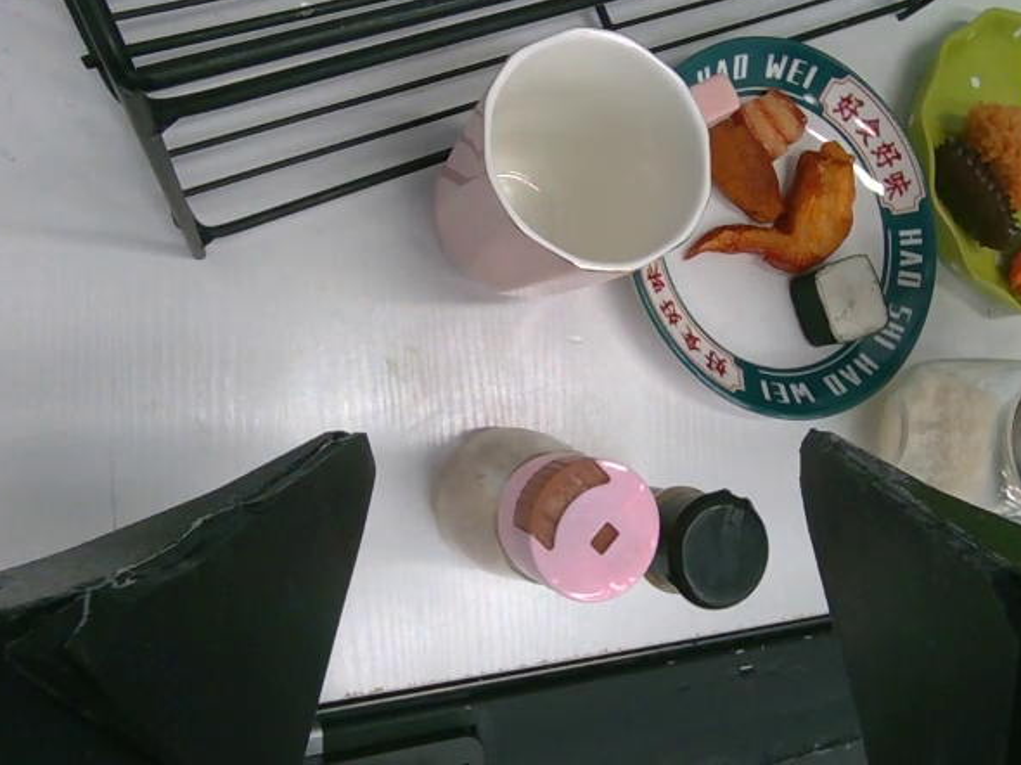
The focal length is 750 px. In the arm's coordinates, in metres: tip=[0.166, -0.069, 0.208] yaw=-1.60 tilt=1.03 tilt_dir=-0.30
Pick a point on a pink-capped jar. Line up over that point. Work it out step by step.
Pink-capped jar: at (545, 509)
Where the gripper would land: (405, 435)
Error right in the picture ~ 0.028 m
Error up in the picture ~ -0.021 m
Picture right, in the arm's axes = (cos(yaw), sin(yaw)) = (cos(-1.60), sin(-1.60)) = (-0.029, -1.000)
Picture up, in the arm's axes = (-sin(yaw), cos(yaw)) = (1.000, -0.029)
Move = error right * picture right + error up * picture up = 0.028 * (-0.029, -1.000) + (-0.021) * (1.000, -0.029) = (-0.022, -0.027) m
Target = tip + move = (0.166, -0.069) + (-0.022, -0.027) = (0.144, -0.096) m
Distance to move = sqrt((-0.022)**2 + (-0.027)**2) = 0.035 m
Already lined up (within 0.02 m)? 0.035 >= 0.02, so no
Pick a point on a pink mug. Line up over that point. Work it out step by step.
Pink mug: at (577, 172)
Where the gripper would land: (405, 435)
Error right in the picture ~ 0.059 m
Error up in the picture ~ 0.111 m
Picture right, in the arm's axes = (cos(yaw), sin(yaw)) = (cos(-1.60), sin(-1.60)) = (-0.029, -1.000)
Picture up, in the arm's axes = (-sin(yaw), cos(yaw)) = (1.000, -0.029)
Move = error right * picture right + error up * picture up = 0.059 * (-0.029, -1.000) + 0.111 * (1.000, -0.029) = (0.109, -0.062) m
Target = tip + move = (0.166, -0.069) + (0.109, -0.062) = (0.275, -0.131) m
Distance to move = sqrt(0.109**2 + (-0.062)**2) = 0.125 m
Already lined up (within 0.02 m)? 0.125 >= 0.02, so no
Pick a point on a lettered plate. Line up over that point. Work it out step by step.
Lettered plate: at (715, 296)
Where the gripper would land: (405, 435)
Error right in the picture ~ 0.154 m
Error up in the picture ~ 0.073 m
Picture right, in the arm's axes = (cos(yaw), sin(yaw)) = (cos(-1.60), sin(-1.60)) = (-0.029, -1.000)
Picture up, in the arm's axes = (-sin(yaw), cos(yaw)) = (1.000, -0.029)
Move = error right * picture right + error up * picture up = 0.154 * (-0.029, -1.000) + 0.073 * (1.000, -0.029) = (0.069, -0.156) m
Target = tip + move = (0.166, -0.069) + (0.069, -0.156) = (0.235, -0.225) m
Distance to move = sqrt(0.069**2 + (-0.156)**2) = 0.171 m
Already lined up (within 0.02 m)? 0.171 >= 0.02, so no
